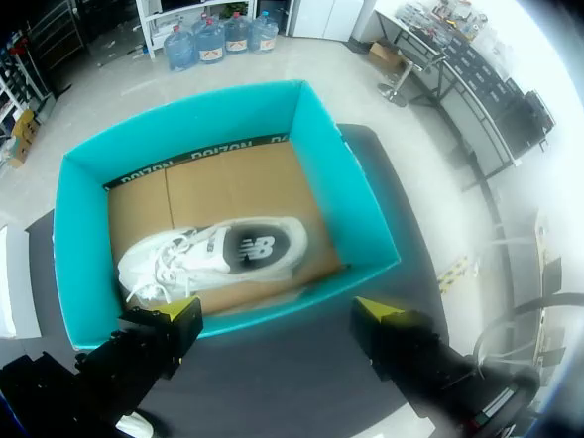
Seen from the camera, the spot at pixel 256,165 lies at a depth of 37.6 cm.
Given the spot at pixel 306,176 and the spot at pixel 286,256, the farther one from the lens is the spot at pixel 306,176.
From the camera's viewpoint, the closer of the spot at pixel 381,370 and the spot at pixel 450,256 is the spot at pixel 381,370.
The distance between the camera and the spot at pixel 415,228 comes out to 41.2 cm.
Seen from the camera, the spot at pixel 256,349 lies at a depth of 28.8 cm.
